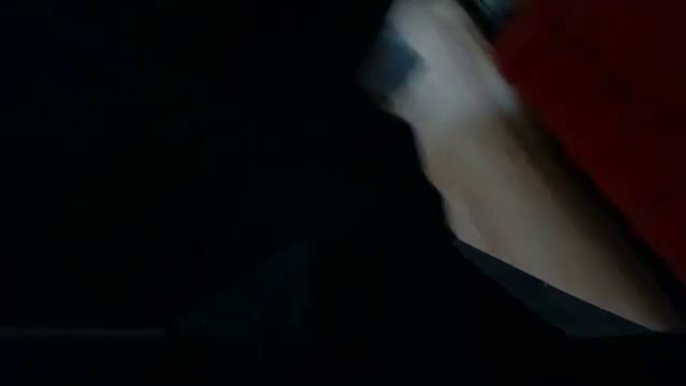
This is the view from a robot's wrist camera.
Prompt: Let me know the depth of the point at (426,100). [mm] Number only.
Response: 331

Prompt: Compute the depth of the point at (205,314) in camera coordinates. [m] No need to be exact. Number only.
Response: 0.06

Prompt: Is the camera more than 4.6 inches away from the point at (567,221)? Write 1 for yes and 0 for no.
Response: 1

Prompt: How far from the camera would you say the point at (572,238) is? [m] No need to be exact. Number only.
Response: 0.27

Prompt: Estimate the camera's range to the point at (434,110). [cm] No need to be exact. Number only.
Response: 32

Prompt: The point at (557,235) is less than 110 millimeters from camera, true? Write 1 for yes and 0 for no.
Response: 0

